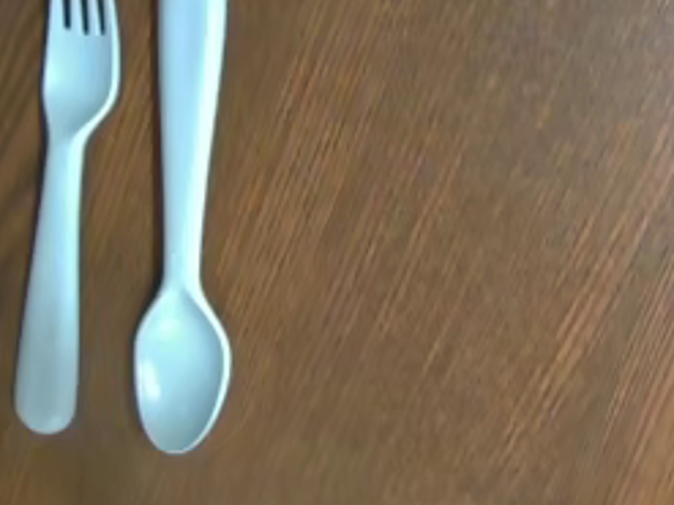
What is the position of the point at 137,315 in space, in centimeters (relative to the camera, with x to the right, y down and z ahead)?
(-6.8, 2.2, 30.6)

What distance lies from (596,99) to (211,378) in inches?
6.06

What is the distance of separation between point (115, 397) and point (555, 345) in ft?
0.499

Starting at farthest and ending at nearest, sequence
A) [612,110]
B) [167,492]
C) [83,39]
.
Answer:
1. [167,492]
2. [83,39]
3. [612,110]

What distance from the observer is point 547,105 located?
0.274 m

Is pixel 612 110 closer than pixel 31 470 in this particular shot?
Yes

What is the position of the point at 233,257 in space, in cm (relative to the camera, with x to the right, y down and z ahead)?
(-3.4, 0.2, 29.8)

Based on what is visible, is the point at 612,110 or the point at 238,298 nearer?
the point at 612,110

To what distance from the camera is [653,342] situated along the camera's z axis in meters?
0.279

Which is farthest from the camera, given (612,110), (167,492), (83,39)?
(167,492)

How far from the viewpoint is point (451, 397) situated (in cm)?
29.2

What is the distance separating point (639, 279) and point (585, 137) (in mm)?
48

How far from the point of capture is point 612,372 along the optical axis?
28.2 cm

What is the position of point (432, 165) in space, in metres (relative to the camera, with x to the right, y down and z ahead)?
(0.031, -0.028, 0.282)

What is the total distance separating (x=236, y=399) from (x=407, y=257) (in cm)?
7.7

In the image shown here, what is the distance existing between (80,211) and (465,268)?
0.131 m

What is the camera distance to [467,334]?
0.946ft

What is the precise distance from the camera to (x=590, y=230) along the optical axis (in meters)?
0.277

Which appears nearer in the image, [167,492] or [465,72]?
[465,72]

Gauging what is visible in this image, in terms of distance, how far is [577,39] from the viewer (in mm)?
269

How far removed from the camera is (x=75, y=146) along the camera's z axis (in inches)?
11.56

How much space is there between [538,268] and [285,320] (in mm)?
85

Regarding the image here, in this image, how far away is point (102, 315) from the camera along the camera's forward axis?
30.9 centimetres
